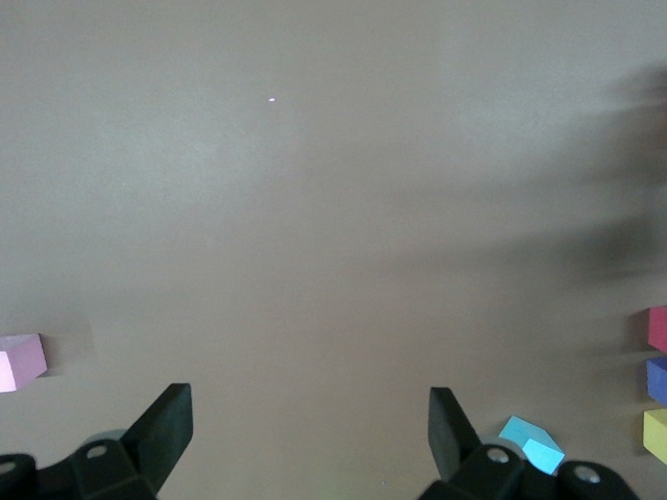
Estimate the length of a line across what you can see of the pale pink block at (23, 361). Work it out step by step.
Physical size ≈ 7.3 cm
Edge pixels: (23, 334), (23, 386)
Size in pixels = 386 - 334 = 52 px
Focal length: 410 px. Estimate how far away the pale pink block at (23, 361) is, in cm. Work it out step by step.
Depth = focal length * physical size / size in pixels = 410 * 7.3 / 52 = 57.6 cm
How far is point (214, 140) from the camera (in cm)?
54.4
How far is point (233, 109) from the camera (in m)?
0.536
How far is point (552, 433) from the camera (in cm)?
64.3
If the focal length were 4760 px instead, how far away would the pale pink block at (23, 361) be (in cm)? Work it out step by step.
Depth = focal length * physical size / size in pixels = 4760 * 7.3 / 52 = 668.2 cm
